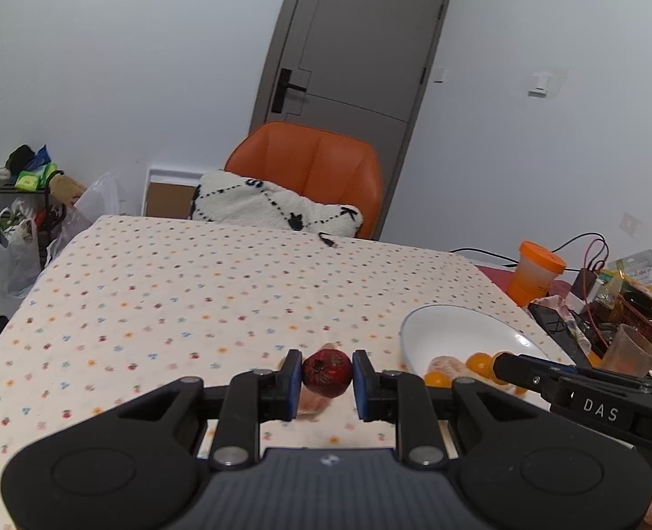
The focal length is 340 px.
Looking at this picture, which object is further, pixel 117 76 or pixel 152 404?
pixel 117 76

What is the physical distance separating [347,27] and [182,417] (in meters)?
1.815

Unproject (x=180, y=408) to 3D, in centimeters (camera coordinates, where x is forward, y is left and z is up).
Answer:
(7.6, 3.8, -3.7)

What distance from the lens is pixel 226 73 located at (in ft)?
4.503

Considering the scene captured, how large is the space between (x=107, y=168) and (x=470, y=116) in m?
1.774

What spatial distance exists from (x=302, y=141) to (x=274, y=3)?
3.147ft

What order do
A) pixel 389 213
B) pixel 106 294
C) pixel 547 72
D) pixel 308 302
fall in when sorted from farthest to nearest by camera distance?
pixel 389 213 > pixel 547 72 > pixel 308 302 > pixel 106 294

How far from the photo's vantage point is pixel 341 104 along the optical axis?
1.584 metres

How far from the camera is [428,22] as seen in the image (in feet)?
4.720

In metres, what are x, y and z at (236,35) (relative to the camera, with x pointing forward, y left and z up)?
(1.289, 0.430, 1.108)

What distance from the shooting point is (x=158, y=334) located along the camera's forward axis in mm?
268

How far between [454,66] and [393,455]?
5.941ft

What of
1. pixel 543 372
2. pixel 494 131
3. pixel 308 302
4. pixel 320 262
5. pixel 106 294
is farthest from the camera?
pixel 494 131

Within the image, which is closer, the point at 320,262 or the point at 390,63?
the point at 320,262

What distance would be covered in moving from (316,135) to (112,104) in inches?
44.38

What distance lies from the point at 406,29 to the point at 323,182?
3.989ft

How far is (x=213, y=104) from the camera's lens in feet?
4.693

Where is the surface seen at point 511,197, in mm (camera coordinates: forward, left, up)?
(1088, -685, 255)

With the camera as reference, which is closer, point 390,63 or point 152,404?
point 152,404

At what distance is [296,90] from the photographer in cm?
149.2

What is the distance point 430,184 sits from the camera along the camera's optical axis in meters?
1.575

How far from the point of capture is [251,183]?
0.858m

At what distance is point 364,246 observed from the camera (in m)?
0.588
